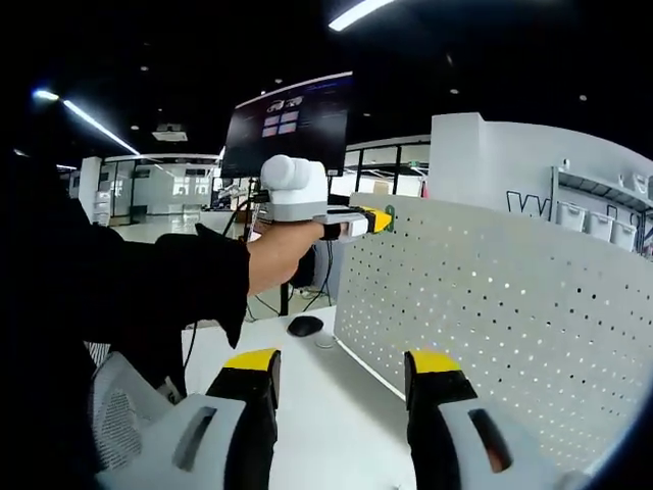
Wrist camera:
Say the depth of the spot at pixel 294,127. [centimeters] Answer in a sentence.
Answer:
The camera sees the spot at pixel 294,127 at a depth of 60.4 cm.
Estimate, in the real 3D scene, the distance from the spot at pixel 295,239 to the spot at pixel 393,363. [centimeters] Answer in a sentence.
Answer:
Between the spot at pixel 295,239 and the spot at pixel 393,363, the distance is 30.5 cm.
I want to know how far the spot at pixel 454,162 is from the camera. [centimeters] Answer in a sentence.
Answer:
The spot at pixel 454,162 has a depth from the camera of 237.5 cm.
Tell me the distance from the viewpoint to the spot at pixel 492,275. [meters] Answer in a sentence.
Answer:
Measured from the camera, the spot at pixel 492,275 is 0.226 m away.
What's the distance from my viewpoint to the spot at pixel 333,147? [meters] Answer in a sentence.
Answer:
Looking through the camera, the spot at pixel 333,147 is about 0.552 m away.
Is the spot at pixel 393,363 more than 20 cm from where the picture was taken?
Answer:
yes
